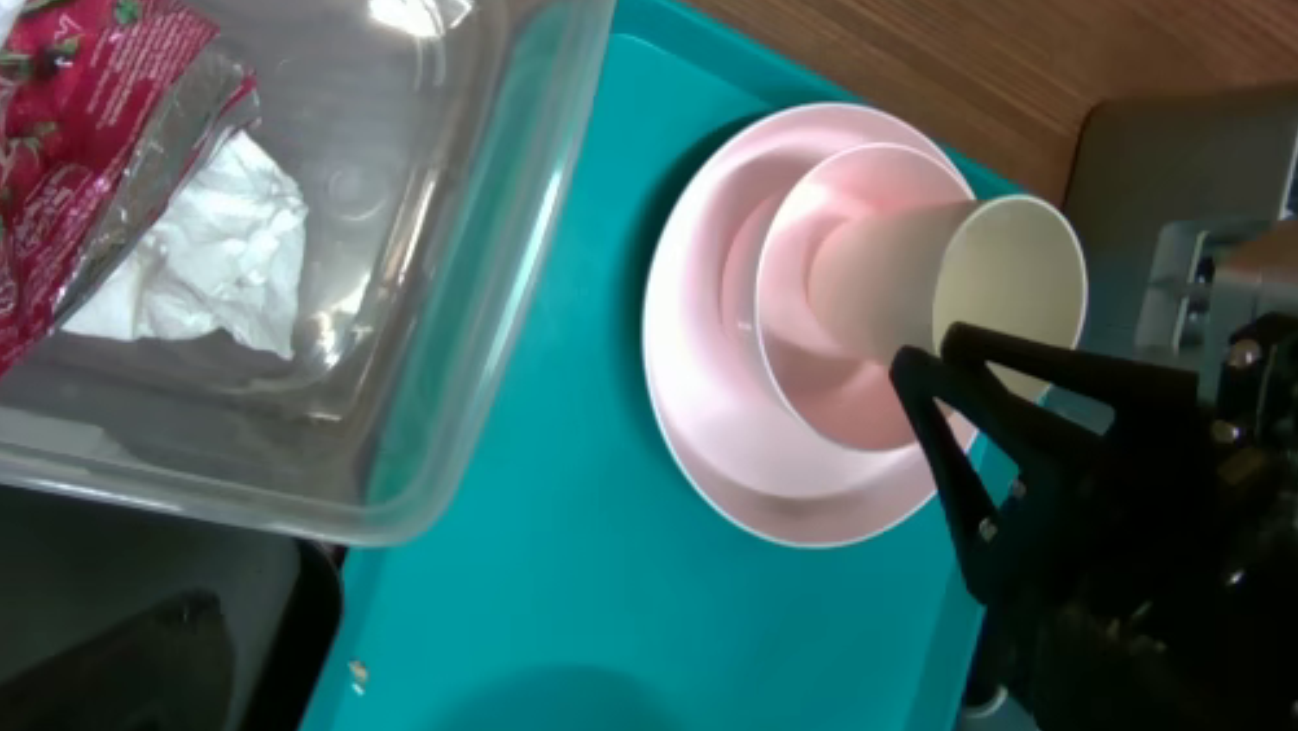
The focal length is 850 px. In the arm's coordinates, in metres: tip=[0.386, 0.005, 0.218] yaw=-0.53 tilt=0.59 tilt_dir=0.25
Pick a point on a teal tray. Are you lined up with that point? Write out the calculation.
Teal tray: pixel (592, 636)
Where the gripper would land: (416, 443)
Gap right in the picture ≈ 0.087 m
Gap up in the picture ≈ -0.102 m
Picture right, in the arm's axes = (cos(yaw), sin(yaw)) = (cos(-0.53), sin(-0.53)) = (0.863, -0.506)
Picture up, in the arm's axes = (-sin(yaw), cos(yaw)) = (0.506, 0.863)
Move = gap right × picture right + gap up × picture up = 0.087 × (0.863, -0.506) + (-0.102) × (0.506, 0.863) = (0.023, -0.132) m
Target = tip + move = (0.386, 0.005) + (0.023, -0.132) = (0.409, -0.127) m
Distance to move = √(0.023² + (-0.132)²) = 0.134 m
Lined up (within 0.02 m)? 0.134 ≥ 0.02, so no
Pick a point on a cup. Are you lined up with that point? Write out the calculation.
Cup: pixel (965, 260)
Where the gripper would land: (416, 443)
Gap right in the picture ≈ 0.193 m
Gap up in the picture ≈ 0.052 m
Picture right, in the arm's axes = (cos(yaw), sin(yaw)) = (cos(-0.53), sin(-0.53)) = (0.863, -0.506)
Picture up, in the arm's axes = (-sin(yaw), cos(yaw)) = (0.506, 0.863)
Move = gap right × picture right + gap up × picture up = 0.193 × (0.863, -0.506) + 0.052 × (0.506, 0.863) = (0.193, -0.053) m
Target = tip + move = (0.386, 0.005) + (0.193, -0.053) = (0.579, -0.048) m
Distance to move = √(0.193² + (-0.053)²) = 0.200 m
Lined up (within 0.02 m)? 0.200 ≥ 0.02, so no
